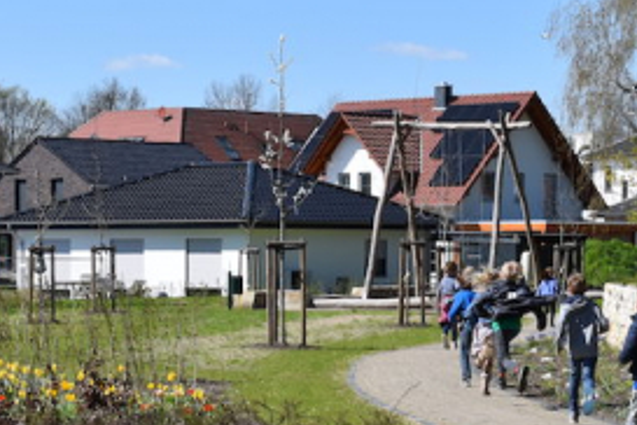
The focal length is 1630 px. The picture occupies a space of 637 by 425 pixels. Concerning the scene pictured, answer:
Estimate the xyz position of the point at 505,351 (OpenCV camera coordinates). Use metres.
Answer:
(2.22, 1.65, 19.33)

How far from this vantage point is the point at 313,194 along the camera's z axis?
55.8 meters

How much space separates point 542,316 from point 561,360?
1836 millimetres

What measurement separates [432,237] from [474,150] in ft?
33.6

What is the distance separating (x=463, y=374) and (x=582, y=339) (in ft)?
14.5

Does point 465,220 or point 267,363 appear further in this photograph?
point 465,220

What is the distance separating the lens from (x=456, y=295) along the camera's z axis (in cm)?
2199

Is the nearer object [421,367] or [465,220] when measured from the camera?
[421,367]

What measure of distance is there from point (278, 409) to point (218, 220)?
3724 centimetres

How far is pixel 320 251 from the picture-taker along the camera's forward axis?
55.3m

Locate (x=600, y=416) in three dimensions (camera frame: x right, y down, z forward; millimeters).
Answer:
(2952, 2134, 16855)

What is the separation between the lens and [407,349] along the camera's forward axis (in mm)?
26630

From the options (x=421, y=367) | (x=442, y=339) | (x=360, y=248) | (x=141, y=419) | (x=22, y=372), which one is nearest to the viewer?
(x=141, y=419)

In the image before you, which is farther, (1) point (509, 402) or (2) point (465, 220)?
(2) point (465, 220)

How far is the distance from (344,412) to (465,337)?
404 cm

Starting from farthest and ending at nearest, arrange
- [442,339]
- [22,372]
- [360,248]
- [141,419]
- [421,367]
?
[360,248], [442,339], [421,367], [22,372], [141,419]

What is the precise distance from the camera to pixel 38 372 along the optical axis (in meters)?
14.1

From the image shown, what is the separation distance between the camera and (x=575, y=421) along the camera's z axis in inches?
641

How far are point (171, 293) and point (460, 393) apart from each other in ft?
122

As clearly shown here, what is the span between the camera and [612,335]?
1076 inches

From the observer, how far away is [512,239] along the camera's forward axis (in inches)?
2391

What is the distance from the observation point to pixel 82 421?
36.2 feet

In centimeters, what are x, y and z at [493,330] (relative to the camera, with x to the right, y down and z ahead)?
(207, 139, 1920)
